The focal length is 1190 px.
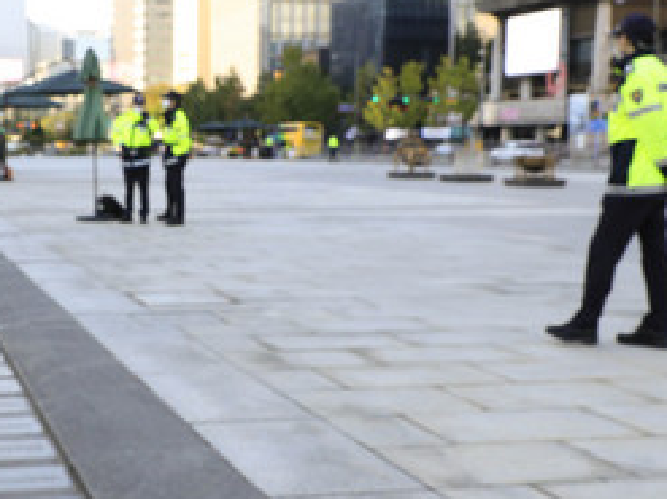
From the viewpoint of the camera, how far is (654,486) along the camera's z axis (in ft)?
14.7

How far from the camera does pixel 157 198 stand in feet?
77.9

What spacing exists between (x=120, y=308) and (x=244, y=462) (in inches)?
157

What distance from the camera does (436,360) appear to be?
680cm

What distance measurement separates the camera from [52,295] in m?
8.90

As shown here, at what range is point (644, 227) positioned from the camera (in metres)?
7.36

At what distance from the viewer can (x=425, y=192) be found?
27.1 metres

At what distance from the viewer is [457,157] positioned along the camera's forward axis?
37.2 metres

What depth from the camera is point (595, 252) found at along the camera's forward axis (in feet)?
24.3

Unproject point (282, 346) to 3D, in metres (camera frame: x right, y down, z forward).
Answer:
(-0.31, 0.58, 7.07)

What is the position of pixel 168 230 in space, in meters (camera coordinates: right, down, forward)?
(-2.16, -0.25, 15.41)

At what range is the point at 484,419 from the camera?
17.8ft

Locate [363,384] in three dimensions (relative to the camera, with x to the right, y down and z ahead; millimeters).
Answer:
(138, 682, 6078)
